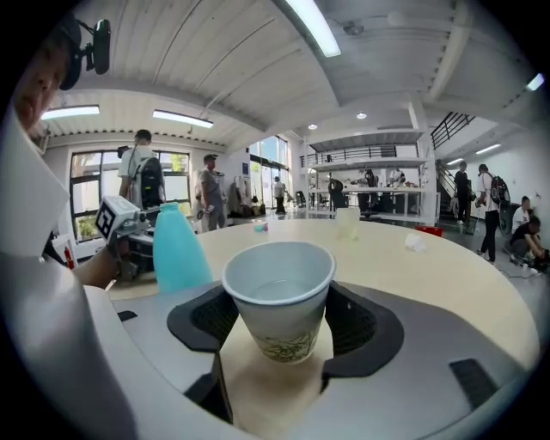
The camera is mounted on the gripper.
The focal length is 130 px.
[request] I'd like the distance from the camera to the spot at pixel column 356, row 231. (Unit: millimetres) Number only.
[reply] 386
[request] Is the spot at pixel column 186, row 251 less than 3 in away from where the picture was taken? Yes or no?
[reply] No.
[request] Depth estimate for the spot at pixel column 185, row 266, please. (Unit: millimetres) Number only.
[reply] 137
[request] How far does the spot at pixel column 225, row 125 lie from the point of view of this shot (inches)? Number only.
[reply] 110
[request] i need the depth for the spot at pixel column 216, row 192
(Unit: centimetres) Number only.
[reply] 205
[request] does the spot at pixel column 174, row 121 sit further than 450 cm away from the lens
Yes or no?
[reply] No.
